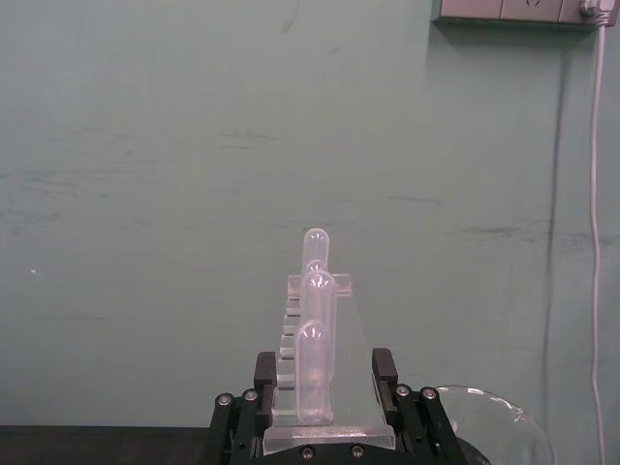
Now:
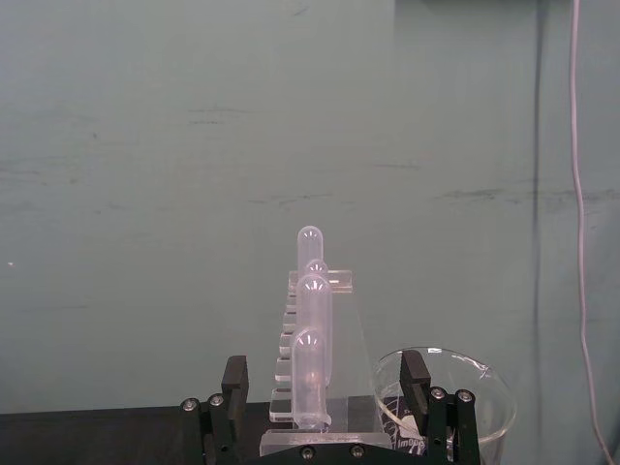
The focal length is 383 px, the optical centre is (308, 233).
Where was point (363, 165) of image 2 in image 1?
[386, 197]
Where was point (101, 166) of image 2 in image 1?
[130, 182]
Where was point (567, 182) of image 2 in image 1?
[582, 225]
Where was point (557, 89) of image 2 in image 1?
[576, 136]
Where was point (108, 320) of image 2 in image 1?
[121, 334]
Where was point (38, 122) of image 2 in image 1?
[74, 137]
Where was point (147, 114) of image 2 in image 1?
[181, 136]
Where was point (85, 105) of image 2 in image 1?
[122, 123]
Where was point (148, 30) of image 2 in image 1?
[190, 57]
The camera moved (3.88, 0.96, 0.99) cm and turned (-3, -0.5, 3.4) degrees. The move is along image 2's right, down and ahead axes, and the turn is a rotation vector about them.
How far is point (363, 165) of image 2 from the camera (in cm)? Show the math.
Same point in image 1: (386, 197)
Lens distortion: small
Corrected for the turn = (386, 197) rotated by (3, 0.5, -3.4) degrees = (387, 172)
Parallax in x = 387 - 363 = 24 px
Pixels from centre = 387 - 308 = 79 px
Depth = (focal length × move right - pixels from centre × move ahead) / parallax = (383 × 3.88 - 79 × 0.99) / 24 = (1486.04 - 78.21) / 24 = 1407.83 / 24 = 58.7 cm
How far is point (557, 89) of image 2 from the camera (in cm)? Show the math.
Same point in image 1: (576, 136)
Lens distortion: small
Corrected for the turn = (576, 136) rotated by (3, 0.5, -3.4) degrees = (578, 97)
Parallax in x = 578 - 557 = 21 px
Pixels from centre = 578 - 308 = 270 px
Depth = (focal length × move right - pixels from centre × move ahead) / parallax = (383 × 3.88 - 270 × 0.99) / 21 = (1486.04 - 267.3) / 21 = 1218.74 / 21 = 58.0 cm
